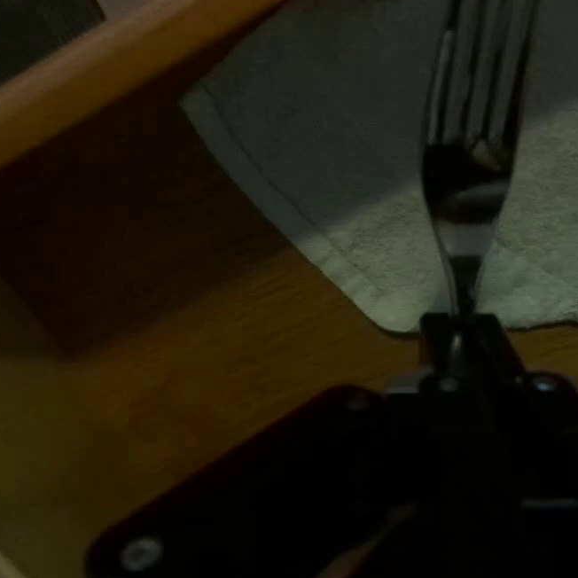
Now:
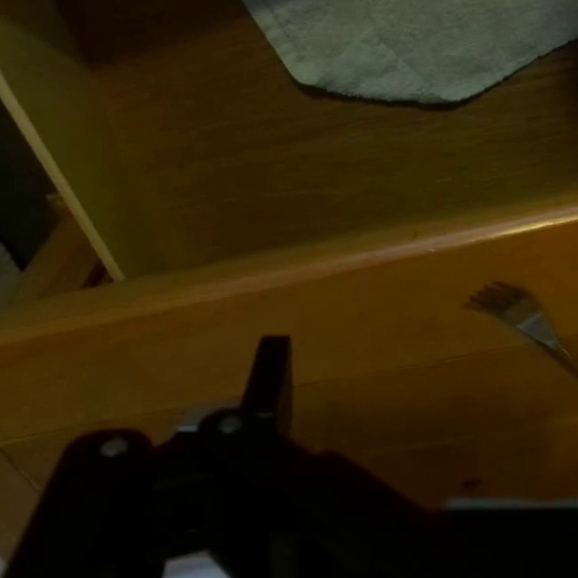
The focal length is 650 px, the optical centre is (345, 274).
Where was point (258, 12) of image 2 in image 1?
[306, 242]
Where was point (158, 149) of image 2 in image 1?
[189, 447]
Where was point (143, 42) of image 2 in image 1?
[143, 312]
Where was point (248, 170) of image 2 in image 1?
hidden
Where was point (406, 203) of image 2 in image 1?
hidden
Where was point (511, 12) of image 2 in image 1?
out of view
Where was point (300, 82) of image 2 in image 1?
[385, 326]
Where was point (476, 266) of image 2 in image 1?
out of view
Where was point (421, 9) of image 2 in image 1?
[558, 189]
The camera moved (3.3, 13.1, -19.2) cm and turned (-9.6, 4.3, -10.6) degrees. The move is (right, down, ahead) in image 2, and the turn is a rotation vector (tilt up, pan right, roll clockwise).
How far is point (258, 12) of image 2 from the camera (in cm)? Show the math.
Match in image 1: (306, 242)
Lens distortion: small
With the camera's turn undone = (306, 242) rotated by (9.6, -4.3, 10.6) degrees = (272, 119)
Disparity in y = 119 - 12 = 107 px
Pixels from centre = 119 - 274 = -155 px
Depth = (focal length * move down - pixels from centre * move ahead) / disparity = (650 * 13.1 - (-155) * (-19.2)) / 107 = (8515 - 2976) / 107 = 5539 / 107 = 51.8 cm
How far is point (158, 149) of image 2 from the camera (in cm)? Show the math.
Match in image 1: (189, 447)
Lens distortion: small
With the camera's turn undone = (189, 447) rotated by (9.6, -4.3, 10.6) degrees = (122, 302)
Disparity in y = 302 - 149 = 153 px
Pixels from centre = 302 - 274 = 28 px
Depth = (focal length * move down - pixels from centre * move ahead) / disparity = (650 * 13.1 - 28 * (-19.2)) / 153 = (8515 - (-537.6)) / 153 = 9052.6 / 153 = 59.2 cm
